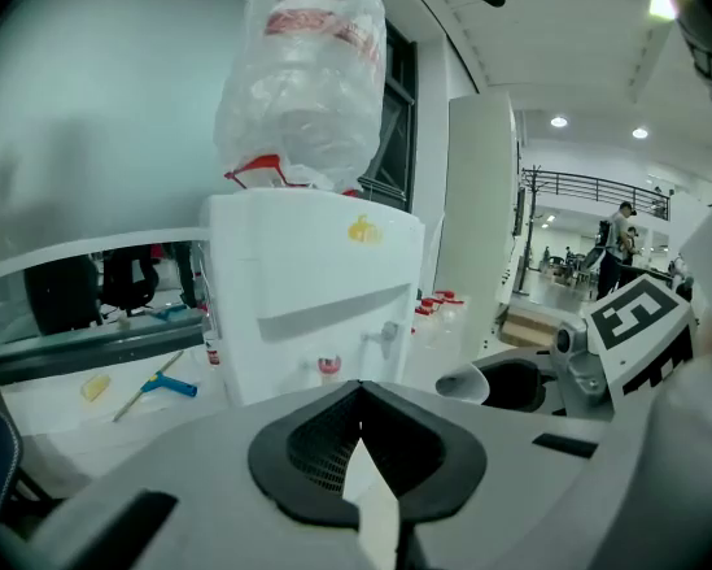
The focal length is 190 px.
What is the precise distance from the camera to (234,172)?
19.6cm

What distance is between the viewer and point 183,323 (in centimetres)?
67.1

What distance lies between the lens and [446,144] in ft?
3.599

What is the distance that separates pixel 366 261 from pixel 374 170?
149.2cm

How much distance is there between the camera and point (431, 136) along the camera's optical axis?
45.53 inches

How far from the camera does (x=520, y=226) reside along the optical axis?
1.330 metres

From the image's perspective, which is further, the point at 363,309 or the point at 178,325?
the point at 178,325

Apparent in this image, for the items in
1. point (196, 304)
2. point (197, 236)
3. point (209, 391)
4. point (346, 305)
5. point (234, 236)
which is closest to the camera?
point (234, 236)

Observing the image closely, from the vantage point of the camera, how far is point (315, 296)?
181 millimetres

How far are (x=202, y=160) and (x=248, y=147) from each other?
68.7cm

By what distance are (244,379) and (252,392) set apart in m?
0.019

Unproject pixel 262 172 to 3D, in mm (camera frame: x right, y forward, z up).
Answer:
(-107, 195, 130)

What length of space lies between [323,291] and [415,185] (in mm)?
1431

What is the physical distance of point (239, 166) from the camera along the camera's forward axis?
0.628 feet

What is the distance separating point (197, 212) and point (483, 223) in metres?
1.452

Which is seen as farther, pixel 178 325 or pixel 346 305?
pixel 178 325

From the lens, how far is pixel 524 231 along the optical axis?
138.5cm

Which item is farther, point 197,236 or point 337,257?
point 197,236

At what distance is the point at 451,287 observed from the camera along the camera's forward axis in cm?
125.0

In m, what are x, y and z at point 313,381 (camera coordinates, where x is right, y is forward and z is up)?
(-0.059, 0.251, -0.132)

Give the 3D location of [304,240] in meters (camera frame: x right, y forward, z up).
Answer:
(-0.044, 0.160, 0.037)

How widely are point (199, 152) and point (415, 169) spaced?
1330 mm

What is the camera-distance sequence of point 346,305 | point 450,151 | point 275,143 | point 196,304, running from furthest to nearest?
1. point 450,151
2. point 196,304
3. point 346,305
4. point 275,143
